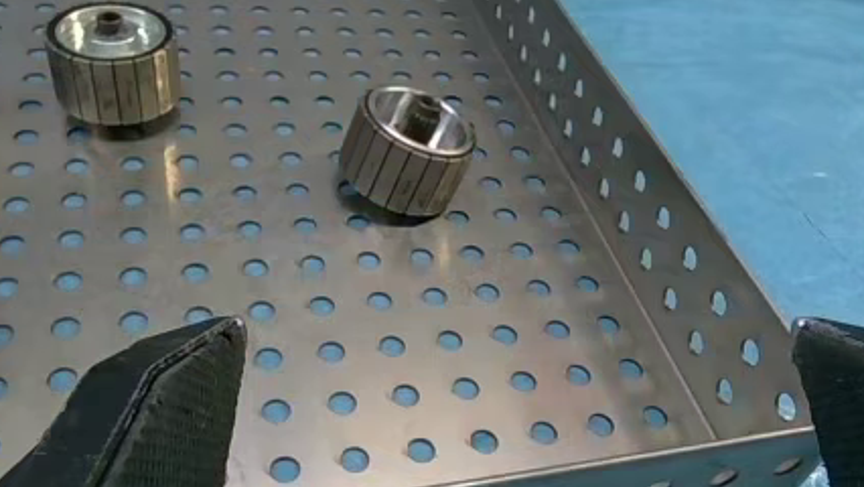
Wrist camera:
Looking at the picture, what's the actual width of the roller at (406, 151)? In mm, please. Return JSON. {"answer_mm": 35}
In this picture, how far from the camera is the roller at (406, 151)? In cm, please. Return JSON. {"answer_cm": 21.3}
